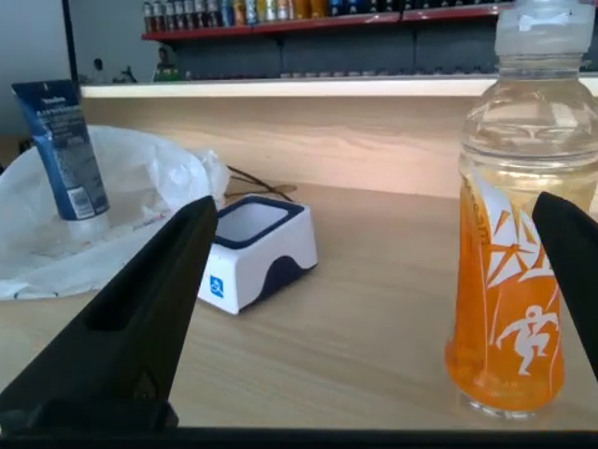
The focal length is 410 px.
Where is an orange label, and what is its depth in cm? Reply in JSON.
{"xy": [527, 238], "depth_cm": 19.5}
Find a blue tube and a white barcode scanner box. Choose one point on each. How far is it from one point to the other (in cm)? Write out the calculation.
Blue tube: at (61, 150), depth ≈ 50.0 cm
White barcode scanner box: at (257, 250), depth ≈ 35.8 cm
Gap in the image plane ≈ 29.6 cm
Depth gap = 50.0 - 35.8 = 14.2 cm
Straight-line distance = √(gap in the image plane² + depth gap²) = √(29.6² + 14.2²) = 32.8 cm
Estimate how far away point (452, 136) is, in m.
0.575
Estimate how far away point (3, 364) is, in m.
0.324
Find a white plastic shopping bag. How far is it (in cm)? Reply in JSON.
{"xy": [25, 238], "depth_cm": 51.5}
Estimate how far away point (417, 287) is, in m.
0.387
